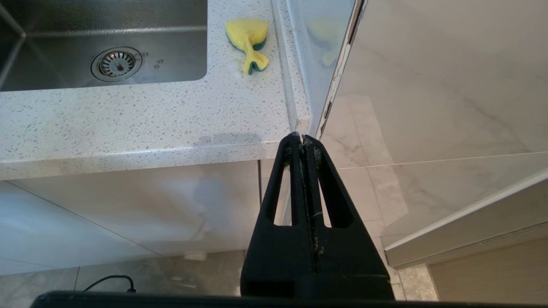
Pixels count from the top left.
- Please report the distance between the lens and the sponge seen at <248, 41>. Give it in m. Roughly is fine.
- The estimated depth of the sponge seen at <248, 41> from the camera is 0.34 meters.
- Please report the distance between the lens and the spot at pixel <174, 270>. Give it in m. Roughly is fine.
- The estimated depth of the spot at pixel <174, 270> from the camera is 1.00 meters.
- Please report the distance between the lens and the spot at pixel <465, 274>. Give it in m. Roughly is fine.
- The estimated depth of the spot at pixel <465, 274> from the camera is 0.85 meters.
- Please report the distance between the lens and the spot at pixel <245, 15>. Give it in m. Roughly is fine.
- The estimated depth of the spot at pixel <245, 15> from the camera is 0.40 meters.
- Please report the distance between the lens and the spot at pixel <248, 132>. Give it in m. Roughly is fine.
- The estimated depth of the spot at pixel <248, 132> from the camera is 0.30 meters.
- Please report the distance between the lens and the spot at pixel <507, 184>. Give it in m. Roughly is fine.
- The estimated depth of the spot at pixel <507, 184> from the camera is 0.51 meters.
